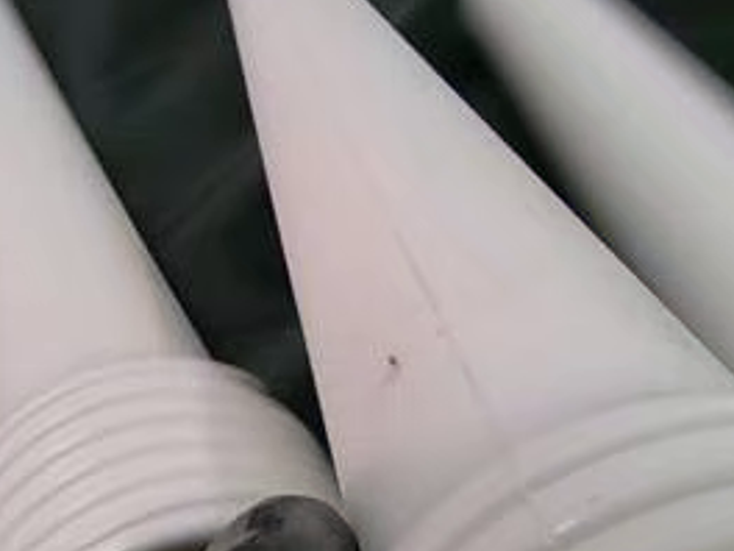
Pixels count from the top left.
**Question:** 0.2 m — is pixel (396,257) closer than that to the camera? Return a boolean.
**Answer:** True

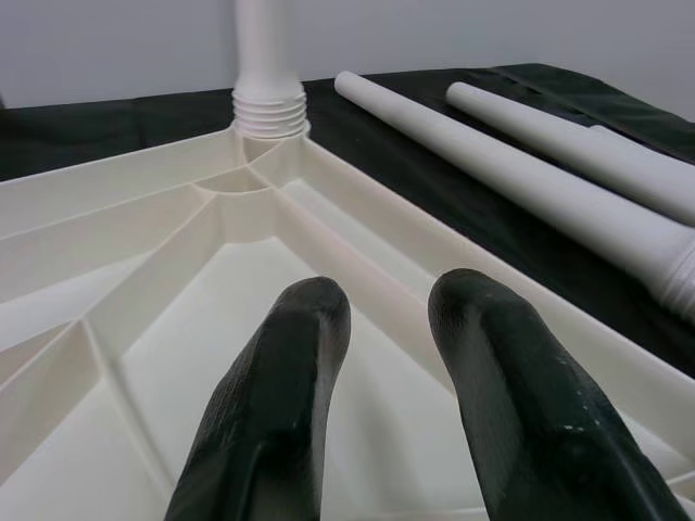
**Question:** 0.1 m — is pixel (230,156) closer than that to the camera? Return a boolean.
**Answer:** False

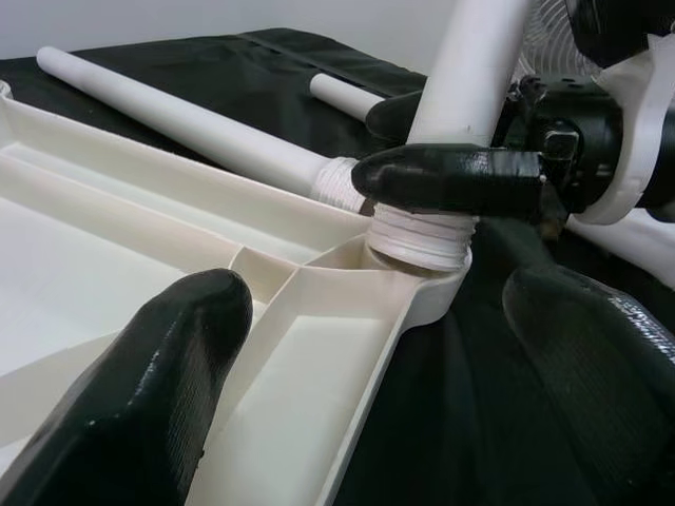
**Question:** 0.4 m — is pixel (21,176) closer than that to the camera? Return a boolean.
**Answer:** True

